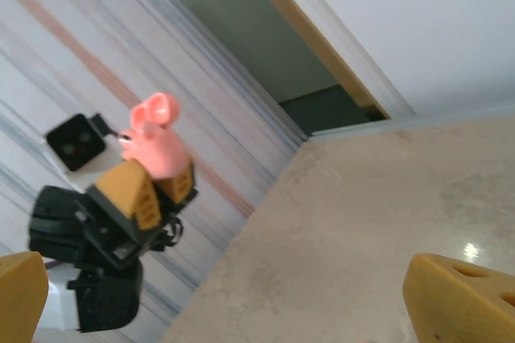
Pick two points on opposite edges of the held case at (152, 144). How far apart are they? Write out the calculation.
Physical span ~ 5.3 cm
Endpoints: (144, 101), (160, 179)
Apparent span = sqrt((160 - 144)**2 + (179 - 101)**2) = 80 px
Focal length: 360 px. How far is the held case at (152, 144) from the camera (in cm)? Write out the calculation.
Distance from the camera = focal length * physical span / apparent span = 360 * 5.3 / 80 = 23.9 cm
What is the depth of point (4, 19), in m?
0.751
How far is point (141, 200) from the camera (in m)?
0.244
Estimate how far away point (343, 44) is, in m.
0.748
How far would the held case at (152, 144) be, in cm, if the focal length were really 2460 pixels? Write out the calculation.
Distance from the camera = focal length * physical span / apparent span = 2460 * 5.3 / 80 = 163.0 cm
